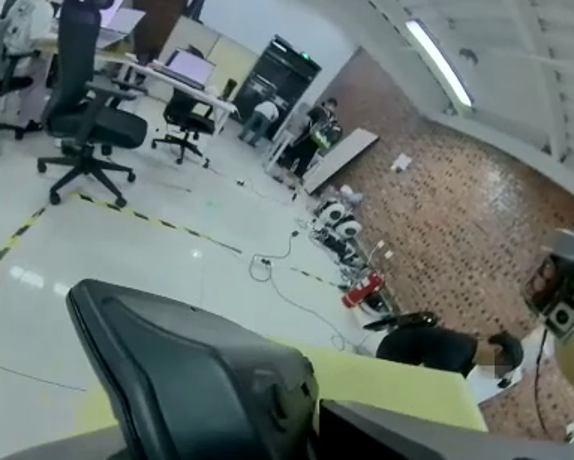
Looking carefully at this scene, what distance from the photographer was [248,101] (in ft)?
23.424

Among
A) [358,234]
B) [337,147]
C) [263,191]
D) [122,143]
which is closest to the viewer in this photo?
[122,143]

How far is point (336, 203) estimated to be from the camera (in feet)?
11.515

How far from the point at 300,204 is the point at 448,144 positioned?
2.369 m

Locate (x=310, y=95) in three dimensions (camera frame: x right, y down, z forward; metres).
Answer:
(0.788, -4.356, 7.191)

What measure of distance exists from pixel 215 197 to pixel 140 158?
0.761m

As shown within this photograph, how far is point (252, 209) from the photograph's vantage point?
7.670ft

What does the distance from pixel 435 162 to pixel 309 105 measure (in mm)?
5443

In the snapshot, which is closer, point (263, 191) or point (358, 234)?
point (263, 191)

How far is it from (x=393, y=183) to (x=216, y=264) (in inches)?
125.85

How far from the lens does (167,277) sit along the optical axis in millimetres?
1024

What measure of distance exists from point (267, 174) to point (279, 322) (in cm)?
295.4

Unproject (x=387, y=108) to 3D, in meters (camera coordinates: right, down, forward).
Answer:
(2.002, -2.521, 4.430)

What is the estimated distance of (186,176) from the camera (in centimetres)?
205.4

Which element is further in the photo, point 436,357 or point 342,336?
point 342,336

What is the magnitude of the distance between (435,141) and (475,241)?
1774 mm

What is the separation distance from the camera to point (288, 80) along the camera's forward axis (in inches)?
271.01

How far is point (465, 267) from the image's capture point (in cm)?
215.6

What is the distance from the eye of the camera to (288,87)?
23.114 feet

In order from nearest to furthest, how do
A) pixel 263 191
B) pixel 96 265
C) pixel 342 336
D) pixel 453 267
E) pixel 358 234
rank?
1. pixel 96 265
2. pixel 342 336
3. pixel 453 267
4. pixel 263 191
5. pixel 358 234

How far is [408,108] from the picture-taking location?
12.988 ft

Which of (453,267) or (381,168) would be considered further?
(381,168)

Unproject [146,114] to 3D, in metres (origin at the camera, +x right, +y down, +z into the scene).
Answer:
(-1.839, -1.665, 2.767)
